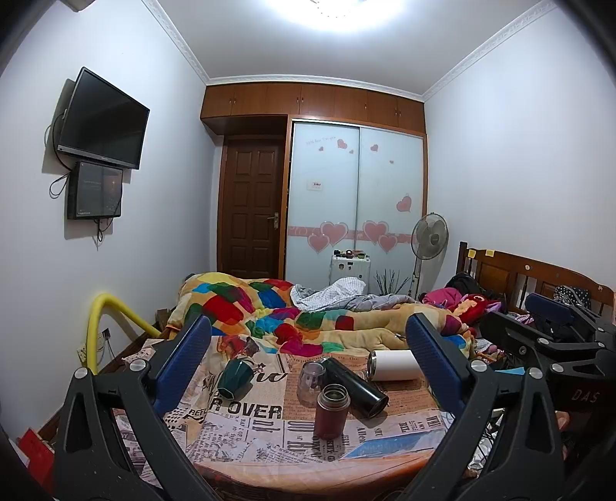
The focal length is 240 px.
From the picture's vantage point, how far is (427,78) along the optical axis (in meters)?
1.769

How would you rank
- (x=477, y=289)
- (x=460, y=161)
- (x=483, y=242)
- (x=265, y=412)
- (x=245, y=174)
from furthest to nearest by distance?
(x=245, y=174), (x=460, y=161), (x=483, y=242), (x=477, y=289), (x=265, y=412)

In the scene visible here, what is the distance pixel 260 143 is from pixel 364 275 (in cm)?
214.2

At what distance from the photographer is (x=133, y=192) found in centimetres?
129.8

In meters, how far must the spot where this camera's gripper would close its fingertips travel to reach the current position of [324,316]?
0.982

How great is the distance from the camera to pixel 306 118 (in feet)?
7.316

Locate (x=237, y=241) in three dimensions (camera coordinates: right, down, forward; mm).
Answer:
(-936, -96, 3031)

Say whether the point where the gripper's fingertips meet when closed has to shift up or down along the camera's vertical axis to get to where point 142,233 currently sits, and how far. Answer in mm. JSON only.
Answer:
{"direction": "up", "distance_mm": 147}

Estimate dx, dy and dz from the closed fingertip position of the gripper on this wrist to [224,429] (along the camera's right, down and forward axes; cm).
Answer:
(-17.3, 34.0, 22.9)

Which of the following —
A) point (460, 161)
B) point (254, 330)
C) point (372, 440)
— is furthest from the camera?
point (460, 161)

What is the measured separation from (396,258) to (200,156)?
8.266ft

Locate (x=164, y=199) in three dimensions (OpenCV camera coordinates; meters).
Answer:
(-1.253, -0.427, 1.749)

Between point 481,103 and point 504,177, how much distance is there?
2.211 feet

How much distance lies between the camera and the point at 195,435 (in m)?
0.329

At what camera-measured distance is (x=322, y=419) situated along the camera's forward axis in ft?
1.137

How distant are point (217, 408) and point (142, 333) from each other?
146.8 cm

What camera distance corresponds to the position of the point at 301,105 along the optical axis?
86.76 inches

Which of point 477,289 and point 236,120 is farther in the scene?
point 236,120

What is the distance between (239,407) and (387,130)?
267.6 centimetres

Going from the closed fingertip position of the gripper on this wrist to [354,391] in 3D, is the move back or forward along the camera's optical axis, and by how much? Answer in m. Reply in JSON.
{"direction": "forward", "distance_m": 0.316}

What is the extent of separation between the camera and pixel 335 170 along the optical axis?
2.367 m

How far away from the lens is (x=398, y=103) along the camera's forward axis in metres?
2.222

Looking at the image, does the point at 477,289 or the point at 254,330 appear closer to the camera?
the point at 254,330

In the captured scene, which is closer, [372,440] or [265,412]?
[372,440]

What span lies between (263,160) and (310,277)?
64.21 inches

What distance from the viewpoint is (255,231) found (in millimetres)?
3018

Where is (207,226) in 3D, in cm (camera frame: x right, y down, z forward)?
(-131.1, -28.4, 287.3)
